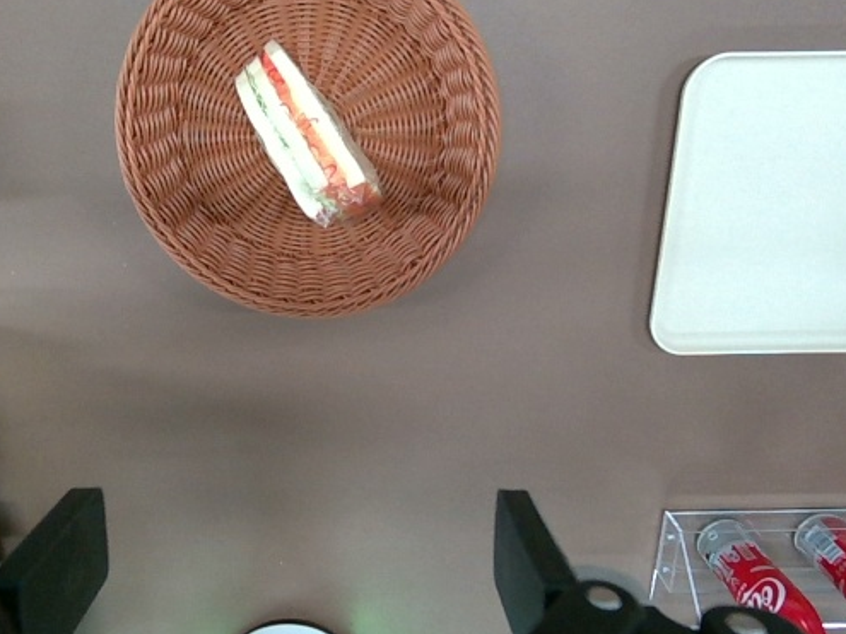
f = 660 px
Question: from the fingertips, is the basket near (371,26) under 98 cm away
Yes or no?
Answer: Yes.

